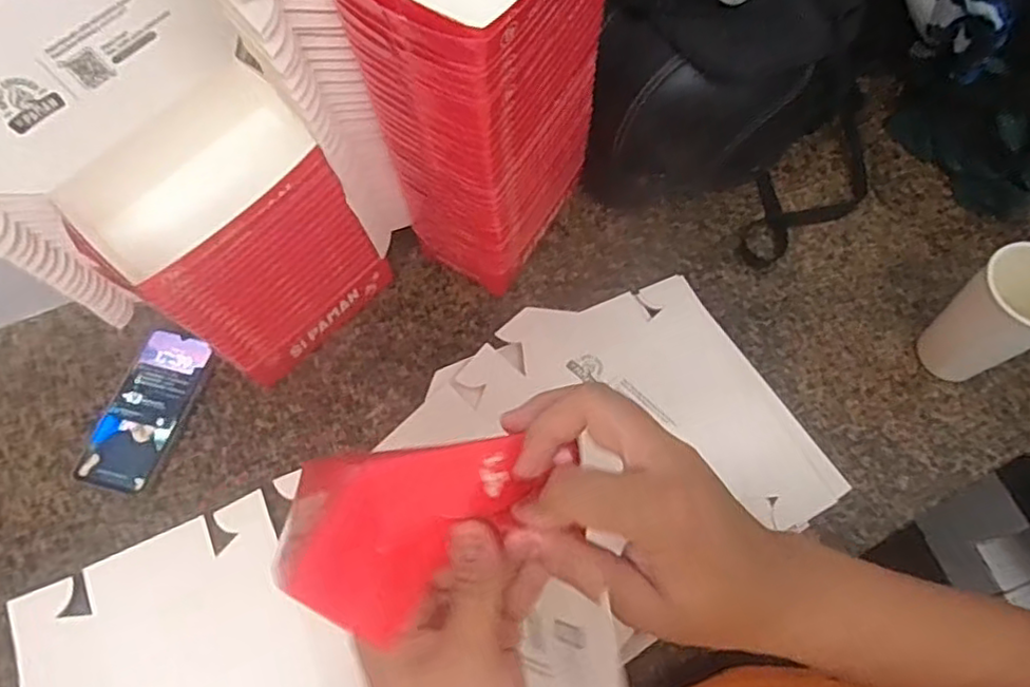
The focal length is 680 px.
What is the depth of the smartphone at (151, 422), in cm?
68.5
